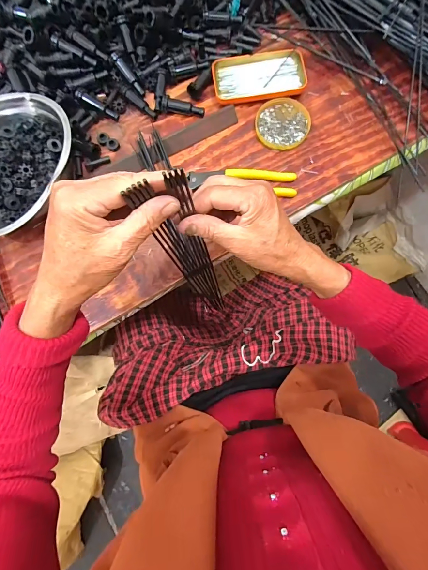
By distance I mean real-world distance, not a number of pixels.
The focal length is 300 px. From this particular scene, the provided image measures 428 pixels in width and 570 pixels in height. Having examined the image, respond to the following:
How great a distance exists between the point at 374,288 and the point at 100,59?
52.8 centimetres

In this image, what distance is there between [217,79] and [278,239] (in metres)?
0.368

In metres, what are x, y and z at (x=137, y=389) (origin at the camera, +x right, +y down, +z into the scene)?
(-0.137, 0.188, 0.530)

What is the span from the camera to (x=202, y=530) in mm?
172

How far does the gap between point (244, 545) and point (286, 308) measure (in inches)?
17.57

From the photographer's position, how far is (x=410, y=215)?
3.460 ft

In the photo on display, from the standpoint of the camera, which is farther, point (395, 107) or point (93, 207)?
point (395, 107)

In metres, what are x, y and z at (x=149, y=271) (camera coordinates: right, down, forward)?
(-0.095, -0.020, 0.433)

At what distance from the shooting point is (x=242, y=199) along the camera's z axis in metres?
0.266

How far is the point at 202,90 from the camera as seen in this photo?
47.9 centimetres

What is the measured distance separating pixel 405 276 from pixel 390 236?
18.3 centimetres

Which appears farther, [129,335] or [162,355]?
[129,335]

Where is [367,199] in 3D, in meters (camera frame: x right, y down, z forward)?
(0.607, -0.339, 1.170)

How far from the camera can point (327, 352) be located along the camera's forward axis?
1.760 ft

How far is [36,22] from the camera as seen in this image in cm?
45.5

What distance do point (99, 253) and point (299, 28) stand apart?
0.547 m

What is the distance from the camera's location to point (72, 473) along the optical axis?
90.4 cm

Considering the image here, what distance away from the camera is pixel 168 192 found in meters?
0.238

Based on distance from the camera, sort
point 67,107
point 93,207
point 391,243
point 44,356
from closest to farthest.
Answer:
point 93,207, point 44,356, point 67,107, point 391,243

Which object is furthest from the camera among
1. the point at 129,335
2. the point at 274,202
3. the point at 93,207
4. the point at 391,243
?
the point at 391,243

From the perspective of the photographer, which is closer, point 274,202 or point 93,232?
point 93,232

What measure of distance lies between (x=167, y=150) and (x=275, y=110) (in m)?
0.188

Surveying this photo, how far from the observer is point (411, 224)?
1.071m
